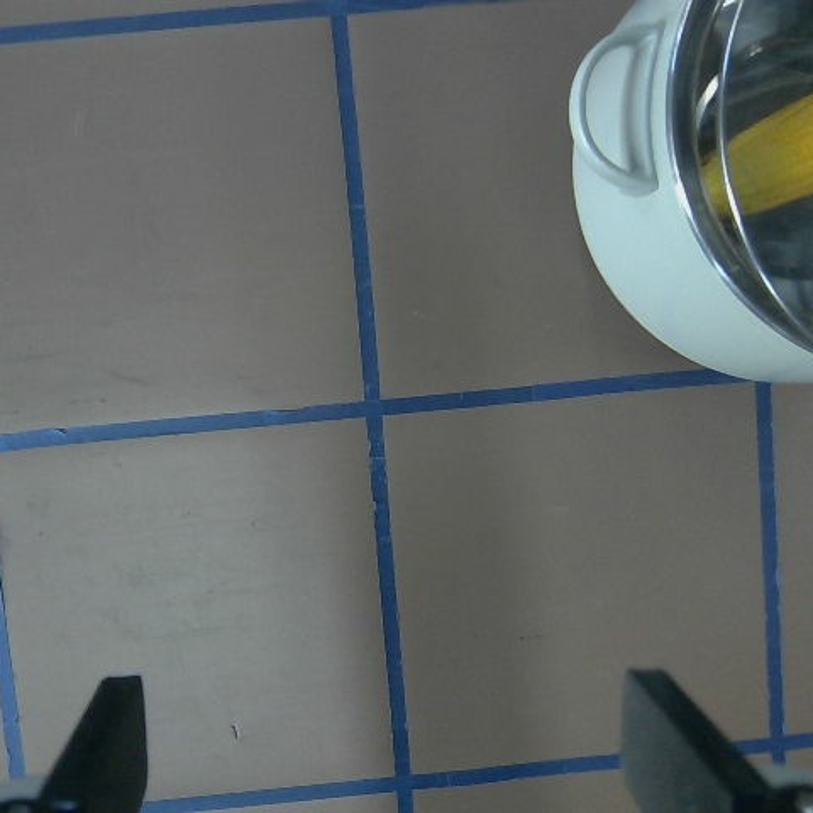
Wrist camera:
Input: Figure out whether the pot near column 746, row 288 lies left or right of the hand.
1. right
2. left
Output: 1.
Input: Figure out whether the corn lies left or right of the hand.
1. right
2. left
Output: 1.
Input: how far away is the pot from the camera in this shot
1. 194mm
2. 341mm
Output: 2.
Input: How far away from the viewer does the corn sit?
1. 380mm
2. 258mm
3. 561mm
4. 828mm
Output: 1.
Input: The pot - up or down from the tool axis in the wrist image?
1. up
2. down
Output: 1.
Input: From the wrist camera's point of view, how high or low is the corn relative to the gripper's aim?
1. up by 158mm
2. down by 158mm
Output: 1.
